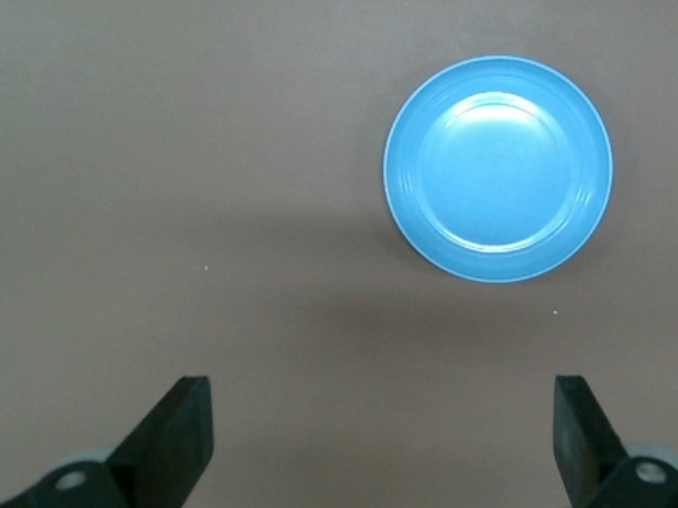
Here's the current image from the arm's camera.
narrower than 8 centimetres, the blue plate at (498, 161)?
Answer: No
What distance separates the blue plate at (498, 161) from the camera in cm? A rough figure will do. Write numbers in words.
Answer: Fifty-two centimetres
